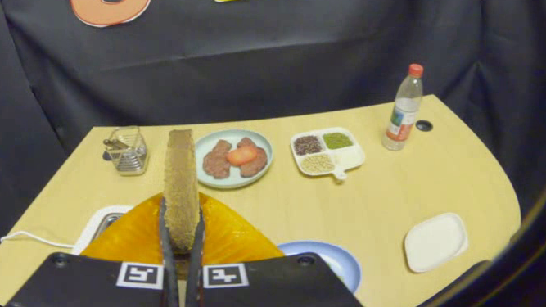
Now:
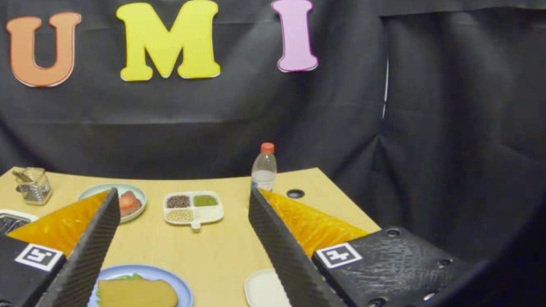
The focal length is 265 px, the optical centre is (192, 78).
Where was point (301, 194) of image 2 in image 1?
[429, 126]
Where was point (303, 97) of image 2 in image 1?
[410, 17]
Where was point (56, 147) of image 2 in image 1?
[143, 93]
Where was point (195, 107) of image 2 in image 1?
[304, 26]
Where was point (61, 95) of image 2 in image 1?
[141, 30]
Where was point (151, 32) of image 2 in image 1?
out of view
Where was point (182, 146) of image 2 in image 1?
[295, 76]
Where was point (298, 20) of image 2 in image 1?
out of view
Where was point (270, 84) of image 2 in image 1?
out of view
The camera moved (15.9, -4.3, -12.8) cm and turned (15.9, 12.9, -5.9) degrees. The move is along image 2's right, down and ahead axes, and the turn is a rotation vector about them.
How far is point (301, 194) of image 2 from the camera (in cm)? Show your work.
Match in image 1: (429, 126)
Lens distortion: too large to triangulate
Depth ≈ 64.3 cm
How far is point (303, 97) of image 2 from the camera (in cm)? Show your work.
Match in image 1: (410, 17)
Lens distortion: too large to triangulate
Depth ≈ 90.8 cm
